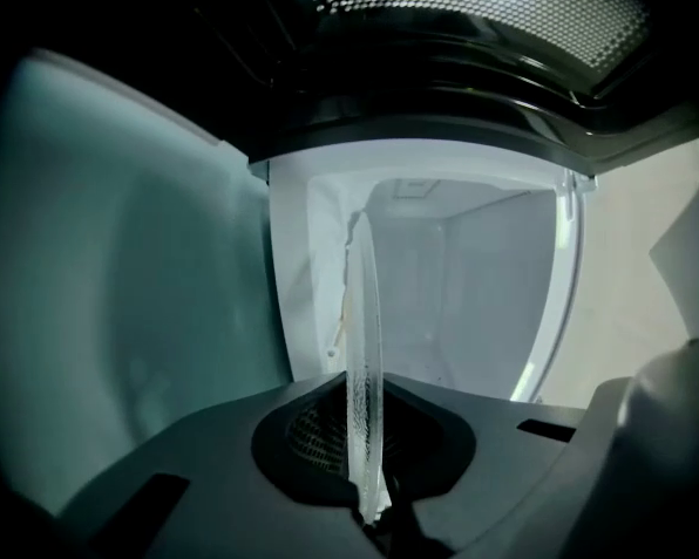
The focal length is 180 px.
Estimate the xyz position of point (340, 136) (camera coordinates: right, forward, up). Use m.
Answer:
(-0.005, 0.078, 0.074)

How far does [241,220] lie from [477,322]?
29.7cm

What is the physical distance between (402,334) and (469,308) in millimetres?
163

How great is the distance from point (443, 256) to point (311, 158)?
0.30 meters

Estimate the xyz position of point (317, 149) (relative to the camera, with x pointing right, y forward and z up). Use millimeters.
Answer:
(-20, 97, 82)

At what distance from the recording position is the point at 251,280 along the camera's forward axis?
0.13 meters

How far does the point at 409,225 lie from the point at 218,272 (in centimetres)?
31.7

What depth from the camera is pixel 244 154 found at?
8.5cm

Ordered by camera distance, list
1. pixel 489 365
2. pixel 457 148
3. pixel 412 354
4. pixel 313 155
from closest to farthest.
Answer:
pixel 457 148 < pixel 313 155 < pixel 489 365 < pixel 412 354

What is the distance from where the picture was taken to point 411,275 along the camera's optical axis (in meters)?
0.34

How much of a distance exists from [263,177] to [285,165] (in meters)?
0.02

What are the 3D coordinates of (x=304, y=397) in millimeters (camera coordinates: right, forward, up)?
(-21, 71, -54)

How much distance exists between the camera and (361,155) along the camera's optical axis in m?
0.09

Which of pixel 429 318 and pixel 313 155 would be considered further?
pixel 429 318

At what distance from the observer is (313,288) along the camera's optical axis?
0.402 feet

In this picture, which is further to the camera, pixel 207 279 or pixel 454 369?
pixel 454 369

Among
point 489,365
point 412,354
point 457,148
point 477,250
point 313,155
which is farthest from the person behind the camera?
point 412,354

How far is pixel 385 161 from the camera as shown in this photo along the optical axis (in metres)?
0.09

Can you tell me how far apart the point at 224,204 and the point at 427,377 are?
14.55 inches

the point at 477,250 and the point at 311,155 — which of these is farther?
the point at 477,250

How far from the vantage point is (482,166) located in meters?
0.08

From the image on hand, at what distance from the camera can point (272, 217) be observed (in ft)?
0.37

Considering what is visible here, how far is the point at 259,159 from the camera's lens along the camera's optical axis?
92 mm
